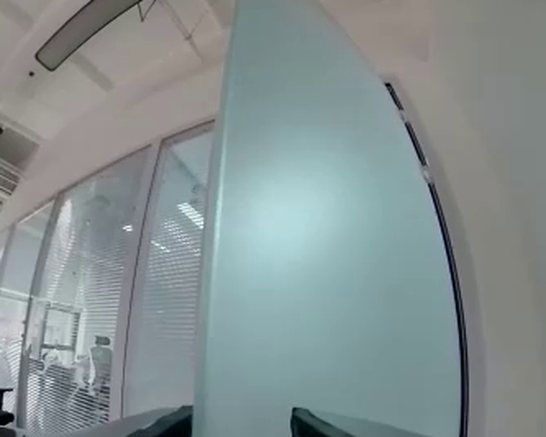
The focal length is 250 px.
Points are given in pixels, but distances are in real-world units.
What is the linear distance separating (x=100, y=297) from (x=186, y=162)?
89.4 cm

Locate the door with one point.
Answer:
(330,228)

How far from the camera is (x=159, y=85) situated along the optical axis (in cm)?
198.7

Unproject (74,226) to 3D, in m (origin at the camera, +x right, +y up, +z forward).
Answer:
(-1.423, 0.016, 1.500)

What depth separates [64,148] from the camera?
2254 millimetres

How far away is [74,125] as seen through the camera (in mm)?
2465

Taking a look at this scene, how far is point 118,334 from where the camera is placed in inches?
38.23

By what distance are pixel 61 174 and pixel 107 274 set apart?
1.560m

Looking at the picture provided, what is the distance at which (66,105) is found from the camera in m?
2.454

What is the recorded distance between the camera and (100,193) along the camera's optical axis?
5.060ft

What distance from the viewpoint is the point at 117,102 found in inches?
86.77

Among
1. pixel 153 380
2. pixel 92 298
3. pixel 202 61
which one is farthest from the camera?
pixel 202 61

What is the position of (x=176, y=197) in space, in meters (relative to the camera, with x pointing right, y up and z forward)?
(-0.505, 0.127, 1.274)

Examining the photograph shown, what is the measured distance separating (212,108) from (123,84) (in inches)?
66.44

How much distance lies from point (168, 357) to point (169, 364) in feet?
0.098

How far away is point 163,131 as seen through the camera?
1.590 metres

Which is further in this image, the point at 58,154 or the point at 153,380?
the point at 58,154

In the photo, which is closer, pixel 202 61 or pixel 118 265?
pixel 118 265
